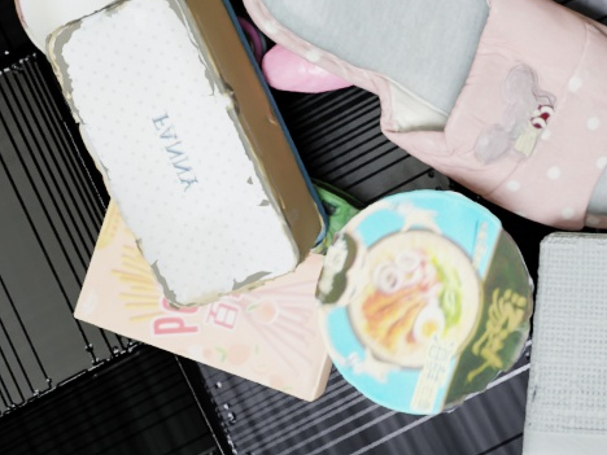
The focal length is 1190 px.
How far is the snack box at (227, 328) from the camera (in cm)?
71.2
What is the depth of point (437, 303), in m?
0.593
